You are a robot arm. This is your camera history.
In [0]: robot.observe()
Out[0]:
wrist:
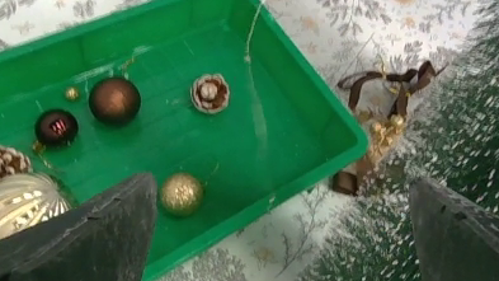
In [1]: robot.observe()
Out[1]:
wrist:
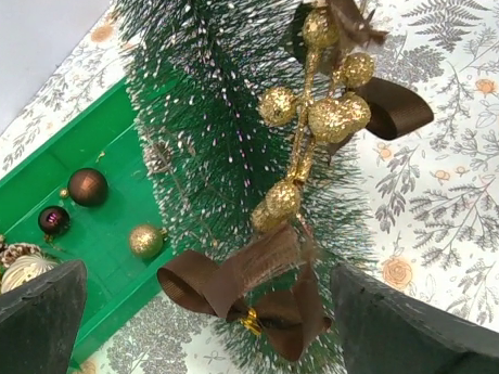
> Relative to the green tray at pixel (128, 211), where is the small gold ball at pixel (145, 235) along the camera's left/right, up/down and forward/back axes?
0.031 m right; 0.028 m down; 0.064 m back.
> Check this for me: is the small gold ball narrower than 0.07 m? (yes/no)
Yes.
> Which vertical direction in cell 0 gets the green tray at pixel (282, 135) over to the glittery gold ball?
Down.
